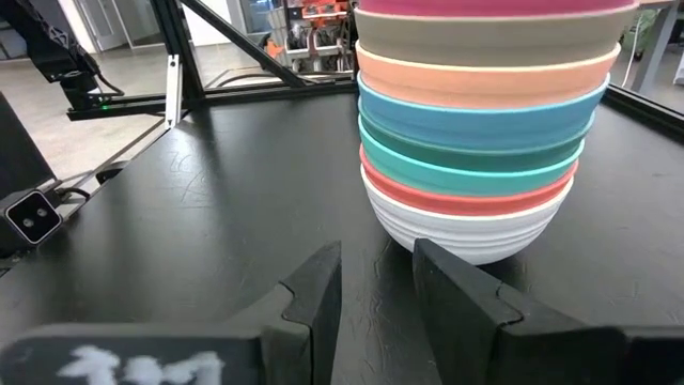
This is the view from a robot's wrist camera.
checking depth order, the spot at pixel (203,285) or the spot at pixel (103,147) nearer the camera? The spot at pixel (203,285).
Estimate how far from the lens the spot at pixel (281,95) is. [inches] 29.4 inches.
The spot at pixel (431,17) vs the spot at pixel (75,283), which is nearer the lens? The spot at pixel (431,17).
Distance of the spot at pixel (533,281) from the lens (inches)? 10.3 inches.
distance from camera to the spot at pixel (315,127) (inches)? 22.8 inches.
